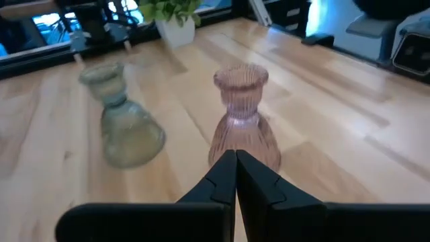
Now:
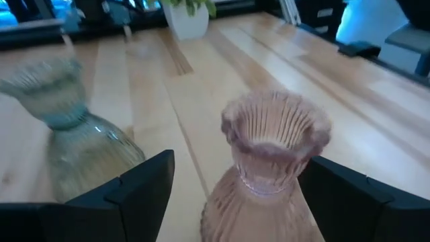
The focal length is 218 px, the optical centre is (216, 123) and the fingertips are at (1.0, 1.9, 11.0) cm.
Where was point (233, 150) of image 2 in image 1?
[223, 94]
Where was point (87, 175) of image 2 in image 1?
[128, 143]
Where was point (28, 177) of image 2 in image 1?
[81, 152]
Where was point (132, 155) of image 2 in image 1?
[156, 130]
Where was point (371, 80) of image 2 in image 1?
[326, 61]
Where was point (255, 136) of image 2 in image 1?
[234, 82]
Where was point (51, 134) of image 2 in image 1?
[103, 111]
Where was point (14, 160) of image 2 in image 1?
[69, 142]
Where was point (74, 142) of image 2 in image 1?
[119, 117]
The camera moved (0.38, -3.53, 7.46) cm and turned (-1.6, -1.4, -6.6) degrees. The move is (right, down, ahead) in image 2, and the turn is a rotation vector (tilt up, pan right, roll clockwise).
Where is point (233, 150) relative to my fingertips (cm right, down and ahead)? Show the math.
Match in image 1: (223, 94)
Lens distortion: small
Without the rotation = (223, 94) rotated by (1.6, 1.4, 6.6) degrees = (232, 89)
Disparity in y = 89 − 150 = -61 px
Pixels from centre = 89 − 123 = -34 px
Depth = (focal length × move down − pixels from centre × move ahead) ÷ disparity = (218 × (-3.53) − (-34) × 7.46) ÷ (-61) = (-769.54 − (-253.64)) ÷ (-61) = -515.9 ÷ (-61) = 8.5 cm
Right of the camera = (x − centre x) × depth ÷ focal length = (233 − 216) × 8.5 ÷ 218 = 0.7 cm
Down from the camera = (y − centre y) × depth ÷ focal length = (150 − 123) × 8.5 ÷ 218 = 1.1 cm
Offset = (right, down, depth) − fingertips = (0.7, 1.1, 8.5) − (1.0, 1.9, 11.0) = (-0.3, -0.8, -2.5) cm
Would the fingertips close on that exact spot? maybe
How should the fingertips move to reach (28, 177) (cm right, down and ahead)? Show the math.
Match in image 1: (81, 152)
Lens distortion: small
Without the rotation = (81, 152) rotated by (1.6, 1.4, 6.6) degrees = (87, 130)
Disparity in x = 87 − 28 = 59 px
Pixels from centre = 87 − 216 = -129 px
Depth = (focal length × move right − pixels from centre × move ahead) ÷ disparity = (218 × 0.38 − (-129) × 7.46) ÷ 59 = (82.84 − (-962.34)) ÷ 59 = 1045.18 ÷ 59 = 17.7 cm
Right of the camera ≈ -15.5 cm
Down from the camera ≈ 4.4 cm
Offset = (right, down, depth) − fingertips = (-15.5, 4.4, 17.7) − (1.0, 1.9, 11.0) = (-16.5, 2.5, 6.7) cm
Would the fingertips close on that exact spot? no
